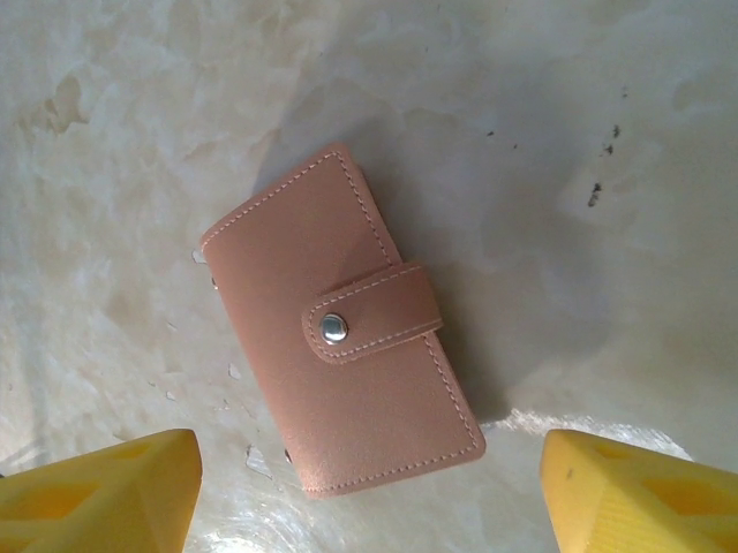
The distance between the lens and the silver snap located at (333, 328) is 14 centimeters.
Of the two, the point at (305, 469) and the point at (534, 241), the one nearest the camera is the point at (534, 241).
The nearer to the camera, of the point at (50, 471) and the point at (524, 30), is the point at (50, 471).
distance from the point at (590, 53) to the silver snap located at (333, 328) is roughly 10 centimeters
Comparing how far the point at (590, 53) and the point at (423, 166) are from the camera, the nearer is the point at (590, 53).
